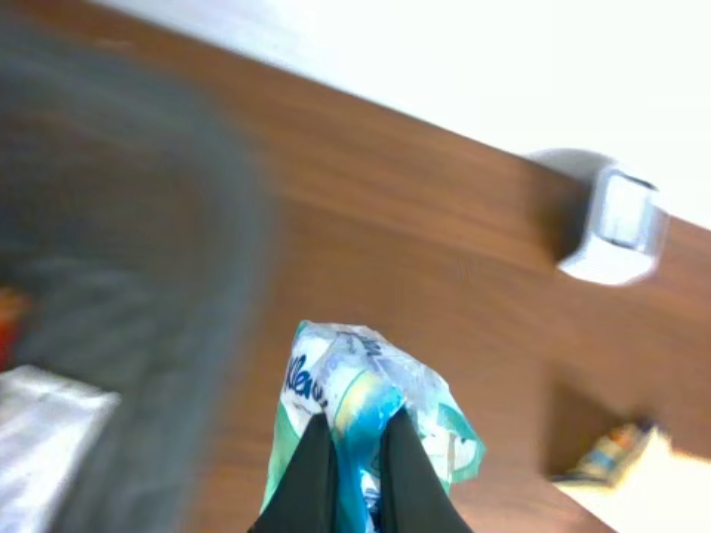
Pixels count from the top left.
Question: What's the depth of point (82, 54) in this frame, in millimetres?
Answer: Maybe 483 mm.

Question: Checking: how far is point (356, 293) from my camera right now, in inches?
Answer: I'd say 20.2 in.

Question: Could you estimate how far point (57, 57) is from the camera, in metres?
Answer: About 0.474 m from the camera.

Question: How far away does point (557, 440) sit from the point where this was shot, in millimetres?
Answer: Looks like 545 mm.

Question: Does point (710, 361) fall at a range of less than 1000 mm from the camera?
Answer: Yes.

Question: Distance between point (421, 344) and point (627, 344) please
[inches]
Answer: About 11.6 in apart.

